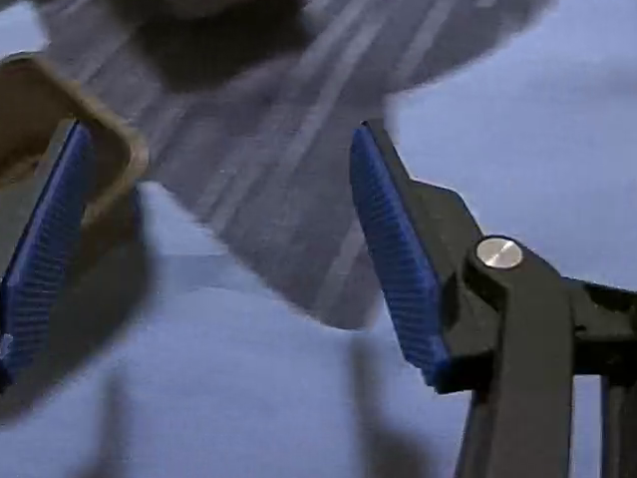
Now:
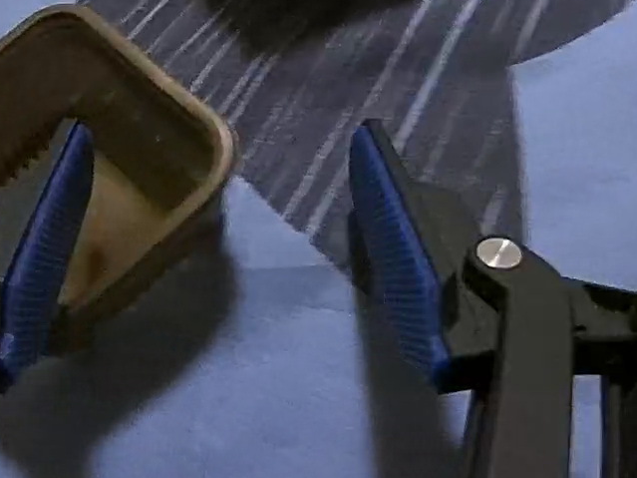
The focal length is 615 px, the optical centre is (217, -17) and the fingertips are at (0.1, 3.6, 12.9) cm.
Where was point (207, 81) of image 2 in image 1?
[142, 114]
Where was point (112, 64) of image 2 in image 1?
[66, 100]
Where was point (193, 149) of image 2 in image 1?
[113, 169]
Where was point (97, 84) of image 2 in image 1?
[52, 114]
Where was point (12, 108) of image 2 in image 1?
out of view
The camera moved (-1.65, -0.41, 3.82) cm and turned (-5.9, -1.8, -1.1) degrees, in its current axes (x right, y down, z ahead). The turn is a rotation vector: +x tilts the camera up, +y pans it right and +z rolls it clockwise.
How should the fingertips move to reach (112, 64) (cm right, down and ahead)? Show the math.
In image 1: (66, 100)
Lens distortion: too large to triangulate
Estimated depth ≈ 13.8 cm
Right of the camera = (x - centre x) * depth / focal length = (112 - 217) * 13.8 / 615 = -2.4 cm
Down from the camera = (y - centre y) * depth / focal length = (64 - (-17)) * 13.8 / 615 = 1.8 cm
Offset = (right, down, depth) - fingertips = (-2.4, 1.8, 13.8) - (0.1, 3.6, 12.9) = (-2.5, -1.8, 0.9) cm
If I closed now, would that point be between the fingertips? maybe
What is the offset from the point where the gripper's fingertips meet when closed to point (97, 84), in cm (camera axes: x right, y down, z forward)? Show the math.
In image 1: (52, 114)
Lens distortion: too large to triangulate
Estimated depth ≈ 14.5 cm
Right of the camera = (x - centre x) * depth / focal length = (97 - 217) * 14.5 / 615 = -2.8 cm
Down from the camera = (y - centre y) * depth / focal length = (84 - (-17)) * 14.5 / 615 = 2.4 cm
Offset = (right, down, depth) - fingertips = (-2.8, 2.4, 14.5) - (0.1, 3.6, 12.9) = (-2.9, -1.2, 1.6) cm
If I closed now, would that point be between the fingertips? no
